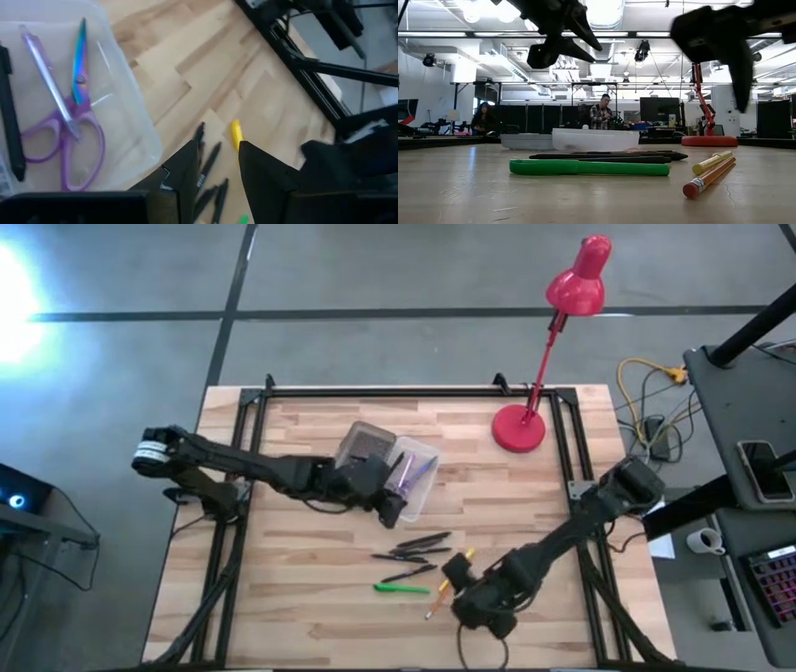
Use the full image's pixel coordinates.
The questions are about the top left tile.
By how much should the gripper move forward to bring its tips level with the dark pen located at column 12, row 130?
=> roughly 2.6 inches
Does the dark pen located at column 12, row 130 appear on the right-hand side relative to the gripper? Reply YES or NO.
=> NO
